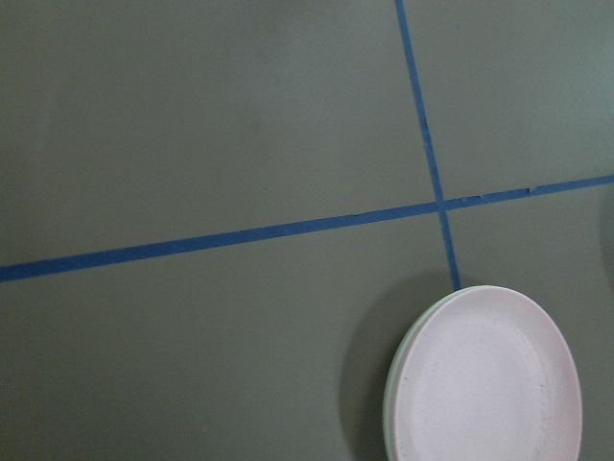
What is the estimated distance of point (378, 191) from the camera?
417 mm

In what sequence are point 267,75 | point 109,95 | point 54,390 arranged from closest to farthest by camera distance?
point 54,390, point 109,95, point 267,75

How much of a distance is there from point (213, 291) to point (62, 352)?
109 mm

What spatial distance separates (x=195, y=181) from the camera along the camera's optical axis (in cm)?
34.9

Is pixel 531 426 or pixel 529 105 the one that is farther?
pixel 529 105

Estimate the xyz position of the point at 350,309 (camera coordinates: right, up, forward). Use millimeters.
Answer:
(38, -67, 393)

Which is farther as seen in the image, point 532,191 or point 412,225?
point 532,191

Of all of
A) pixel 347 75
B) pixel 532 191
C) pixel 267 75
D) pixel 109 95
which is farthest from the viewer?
pixel 532 191

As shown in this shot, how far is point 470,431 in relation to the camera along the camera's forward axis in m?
0.41

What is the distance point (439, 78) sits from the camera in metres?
0.46

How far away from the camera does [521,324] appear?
0.44 m

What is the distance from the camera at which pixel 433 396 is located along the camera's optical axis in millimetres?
400

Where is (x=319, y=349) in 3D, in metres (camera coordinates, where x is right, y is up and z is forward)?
(0.011, -0.098, 0.378)

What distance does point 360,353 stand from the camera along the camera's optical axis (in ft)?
1.29

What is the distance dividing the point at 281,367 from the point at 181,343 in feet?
0.27

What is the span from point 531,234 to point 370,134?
22.3 cm

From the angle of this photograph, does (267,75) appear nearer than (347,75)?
Yes

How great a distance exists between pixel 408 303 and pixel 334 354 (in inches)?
3.49

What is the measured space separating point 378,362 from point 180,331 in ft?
0.58

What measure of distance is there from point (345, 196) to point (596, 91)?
0.40m

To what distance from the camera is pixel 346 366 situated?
38.6cm

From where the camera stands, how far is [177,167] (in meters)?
0.34

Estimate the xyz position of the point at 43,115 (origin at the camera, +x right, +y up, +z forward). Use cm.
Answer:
(-18.4, 8.2, 31.1)
